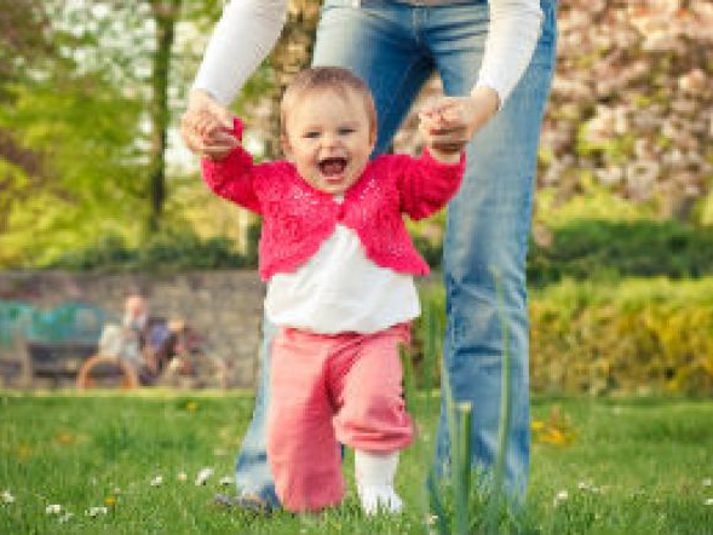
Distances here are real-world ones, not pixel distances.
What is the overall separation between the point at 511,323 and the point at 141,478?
2298mm

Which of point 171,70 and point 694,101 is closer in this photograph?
point 694,101

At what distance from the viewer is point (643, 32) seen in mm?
16249

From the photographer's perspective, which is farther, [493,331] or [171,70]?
[171,70]

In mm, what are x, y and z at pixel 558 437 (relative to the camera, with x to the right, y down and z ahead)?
(977, 822, 10947)

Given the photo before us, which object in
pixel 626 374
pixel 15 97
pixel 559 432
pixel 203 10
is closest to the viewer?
pixel 559 432

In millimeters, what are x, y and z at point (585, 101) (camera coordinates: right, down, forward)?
(1844, -1342, 18252)

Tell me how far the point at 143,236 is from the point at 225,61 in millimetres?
27363

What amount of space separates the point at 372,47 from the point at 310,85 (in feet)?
2.12

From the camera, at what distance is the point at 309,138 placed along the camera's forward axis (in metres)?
4.84

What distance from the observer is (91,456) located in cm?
885

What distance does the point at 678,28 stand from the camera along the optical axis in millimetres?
16068

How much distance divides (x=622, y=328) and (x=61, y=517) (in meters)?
17.2

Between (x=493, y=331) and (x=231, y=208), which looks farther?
(x=231, y=208)

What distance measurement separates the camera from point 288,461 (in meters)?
4.94

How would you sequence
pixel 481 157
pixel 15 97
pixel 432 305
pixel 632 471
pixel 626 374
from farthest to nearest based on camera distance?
1. pixel 15 97
2. pixel 626 374
3. pixel 632 471
4. pixel 481 157
5. pixel 432 305

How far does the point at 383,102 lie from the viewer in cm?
557

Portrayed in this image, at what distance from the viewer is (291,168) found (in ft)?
16.7

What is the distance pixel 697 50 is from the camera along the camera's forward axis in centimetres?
1730

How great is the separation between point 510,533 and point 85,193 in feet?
111

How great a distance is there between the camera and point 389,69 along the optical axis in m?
5.52

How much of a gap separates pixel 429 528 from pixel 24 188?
3226cm

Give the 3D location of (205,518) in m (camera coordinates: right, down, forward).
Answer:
(-0.33, 0.55, 5.00)
